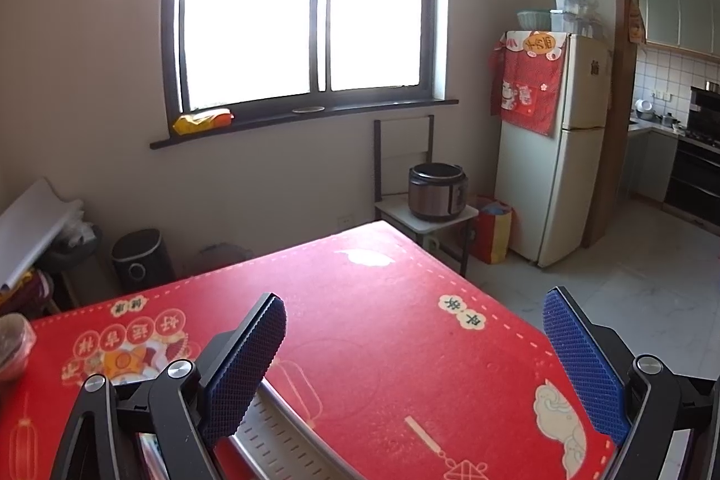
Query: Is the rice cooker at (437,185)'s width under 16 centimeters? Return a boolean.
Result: false
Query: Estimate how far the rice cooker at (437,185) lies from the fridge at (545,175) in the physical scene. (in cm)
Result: about 70 centimeters
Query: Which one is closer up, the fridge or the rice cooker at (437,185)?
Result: the rice cooker
